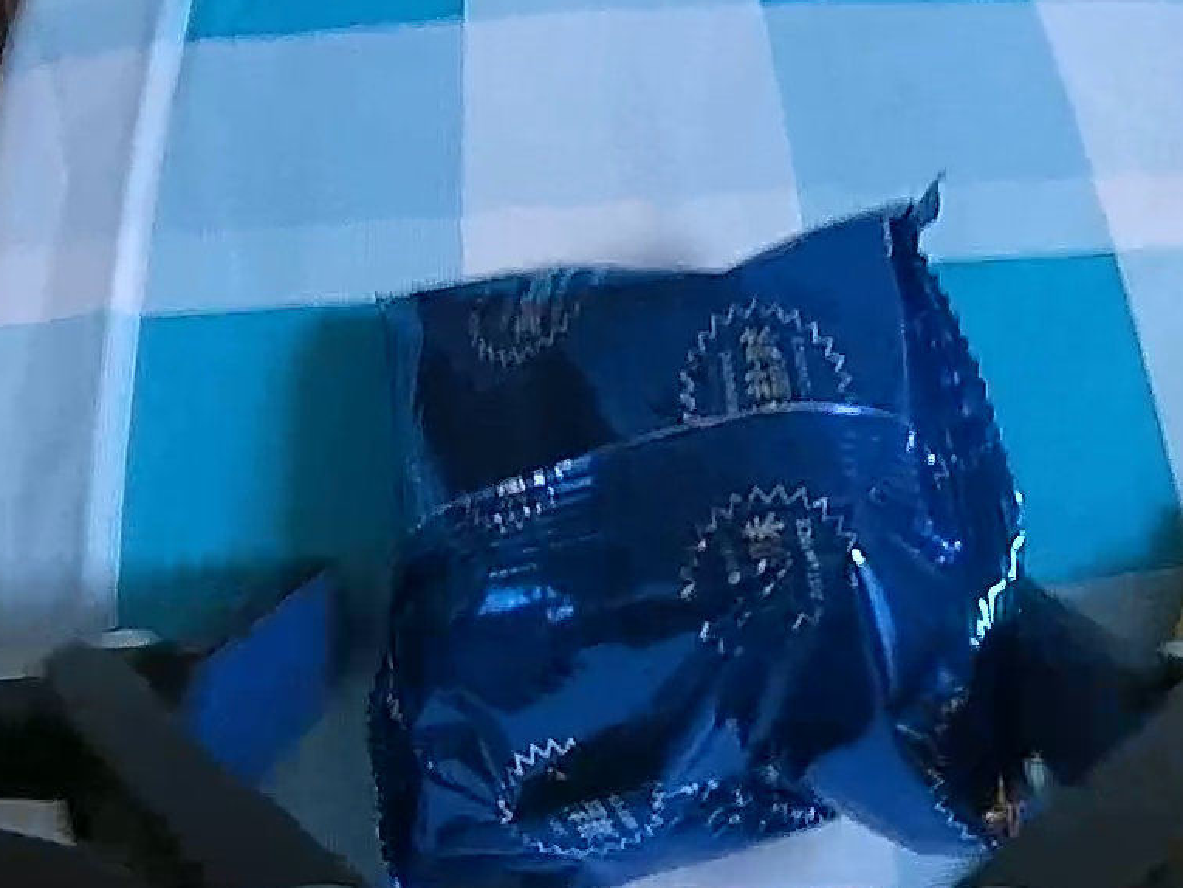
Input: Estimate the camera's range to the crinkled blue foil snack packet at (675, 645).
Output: The crinkled blue foil snack packet at (675, 645) has a depth from the camera of 11.9 cm.
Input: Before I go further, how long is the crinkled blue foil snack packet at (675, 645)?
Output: The span of the crinkled blue foil snack packet at (675, 645) along its longest direction is 7.2 cm.
